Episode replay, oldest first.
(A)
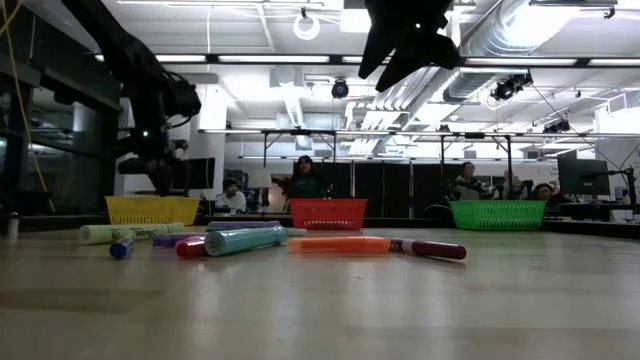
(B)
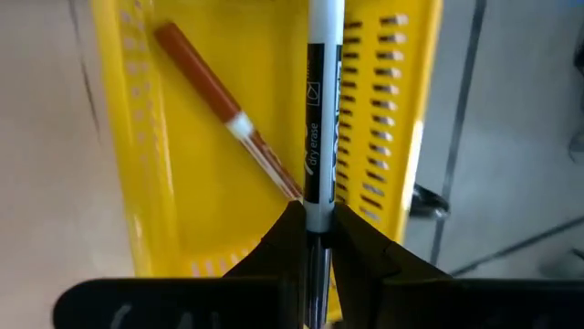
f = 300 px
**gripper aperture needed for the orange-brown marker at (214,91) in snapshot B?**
0.4 inches.

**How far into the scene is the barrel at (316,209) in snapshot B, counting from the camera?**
3.5 inches.

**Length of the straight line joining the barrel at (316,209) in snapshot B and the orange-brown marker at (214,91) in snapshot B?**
2.9 inches.

